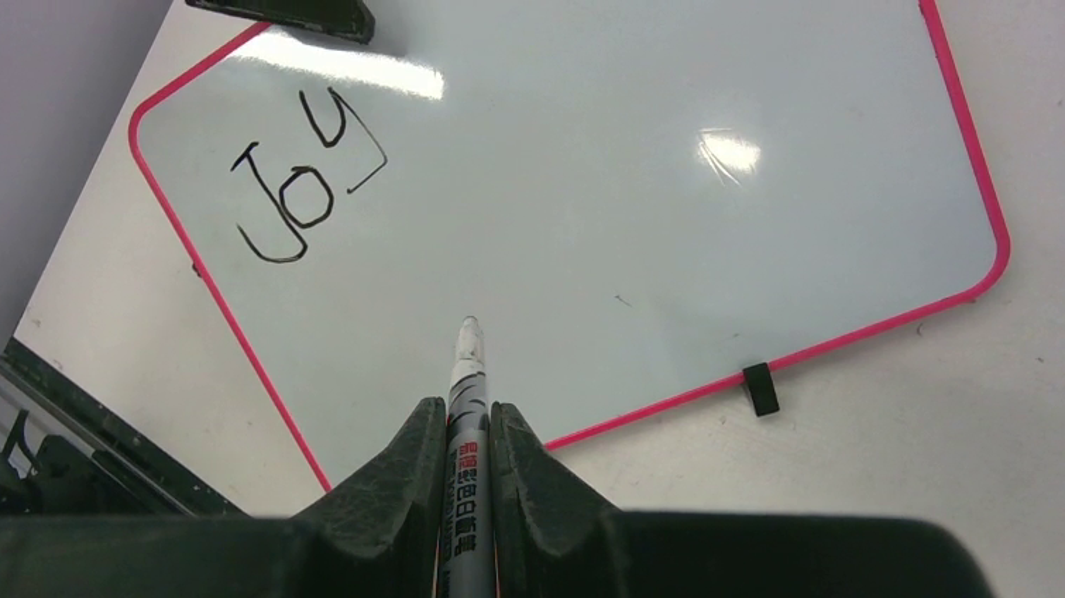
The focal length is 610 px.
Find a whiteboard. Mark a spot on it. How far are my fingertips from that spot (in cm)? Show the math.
Where the fingertips would meet: at (466, 413), depth ~ 14.9 cm
Whiteboard: at (672, 182), depth ~ 32.5 cm
Forward = object depth - fingertip depth = 32.5 - 14.9 = 17.6 cm
Right of the fingertips ~ 10.5 cm
Down from the fingertips ~ -10.1 cm
Distance = sqrt(forward**2 + right**2 + down**2) = sqrt(17.6**2 + 10.5**2 + (-10.1)**2) = 22.8 cm
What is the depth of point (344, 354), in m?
0.393
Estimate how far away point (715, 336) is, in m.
0.343
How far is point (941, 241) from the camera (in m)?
0.307
